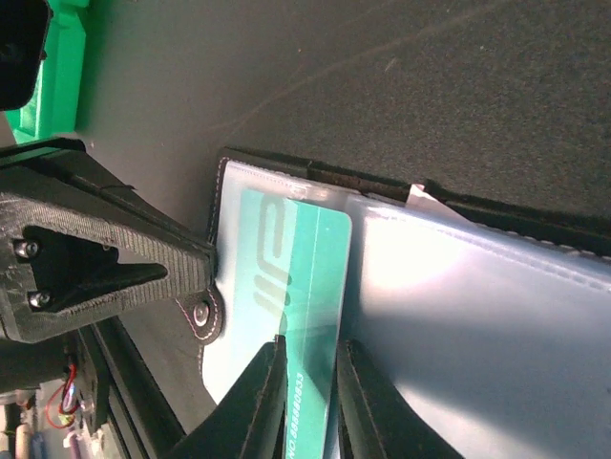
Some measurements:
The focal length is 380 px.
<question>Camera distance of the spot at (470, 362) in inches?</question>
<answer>2.8 in</answer>
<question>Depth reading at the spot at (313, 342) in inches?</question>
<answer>3.8 in</answer>
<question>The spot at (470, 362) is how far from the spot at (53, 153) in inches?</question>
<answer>6.5 in</answer>
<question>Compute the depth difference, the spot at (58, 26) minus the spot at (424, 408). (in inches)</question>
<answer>8.3 in</answer>
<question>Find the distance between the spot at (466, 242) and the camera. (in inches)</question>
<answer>2.8 in</answer>
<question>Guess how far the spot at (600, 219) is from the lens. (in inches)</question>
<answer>2.5 in</answer>
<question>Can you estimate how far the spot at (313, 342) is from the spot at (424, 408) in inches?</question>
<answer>1.2 in</answer>
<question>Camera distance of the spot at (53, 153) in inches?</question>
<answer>5.9 in</answer>
